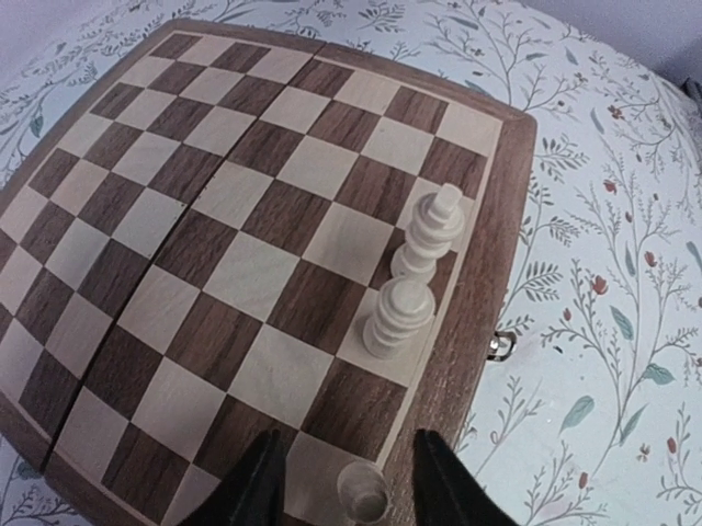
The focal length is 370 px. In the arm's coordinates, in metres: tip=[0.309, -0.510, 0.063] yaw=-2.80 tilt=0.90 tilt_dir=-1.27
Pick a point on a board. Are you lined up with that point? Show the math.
Board: pixel (203, 225)
Spot straight below the gripper: (344, 442)
Error right in the picture ≈ -0.062 m
Error up in the picture ≈ 0.087 m
Picture right, in the arm's axes = (cos(yaw), sin(yaw)) = (cos(-2.80), sin(-2.80)) = (-0.942, -0.335)
Picture up, in the arm's axes = (-sin(yaw), cos(yaw)) = (0.335, -0.942)
Move = error right × picture right + error up × picture up = -0.062 × (-0.942, -0.335) + 0.087 × (0.335, -0.942) = (0.088, -0.061) m
Goal = tip + move = (0.309, -0.510) + (0.088, -0.061) = (0.397, -0.571) m
Length of the move = √(0.088² + (-0.061)²) = 0.107 m
Lined up (within 0.02 m)? 0.107 ≥ 0.02, so no
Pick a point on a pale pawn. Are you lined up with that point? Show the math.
Pale pawn: pixel (406, 306)
Spot straight below the gripper: (344, 442)
Error right in the picture ≈ 0.014 m
Error up in the picture ≈ 0.035 m
Picture right, in the arm's axes = (cos(yaw), sin(yaw)) = (cos(-2.80), sin(-2.80)) = (-0.942, -0.335)
Picture up, in the arm's axes = (-sin(yaw), cos(yaw)) = (0.335, -0.942)
Move = error right × picture right + error up × picture up = 0.014 × (-0.942, -0.335) + 0.035 × (0.335, -0.942) = (-0.001, -0.038) m
Goal = tip + move = (0.309, -0.510) + (-0.001, -0.038) = (0.308, -0.548) m
Length of the move = √((-0.001)² + (-0.038)²) = 0.038 m
Lined up (within 0.02 m)? 0.038 ≥ 0.02, so no
